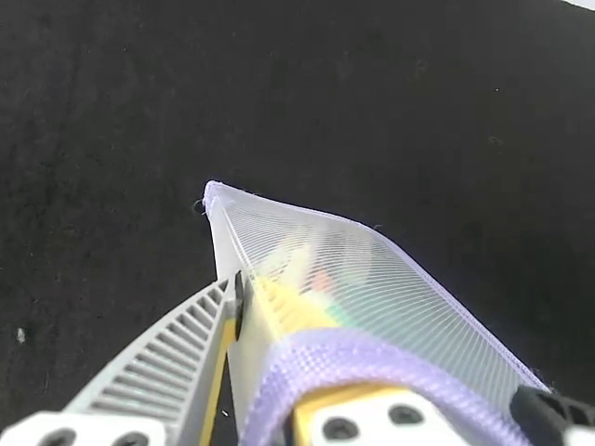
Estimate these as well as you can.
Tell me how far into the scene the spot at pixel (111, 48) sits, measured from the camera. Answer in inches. 11.9
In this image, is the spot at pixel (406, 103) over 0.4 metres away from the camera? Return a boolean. False
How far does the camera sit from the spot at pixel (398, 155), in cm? 32.9
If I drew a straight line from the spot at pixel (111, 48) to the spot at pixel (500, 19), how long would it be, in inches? 13.1
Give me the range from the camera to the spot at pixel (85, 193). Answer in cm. 27.5
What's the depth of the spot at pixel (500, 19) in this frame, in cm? 38.2
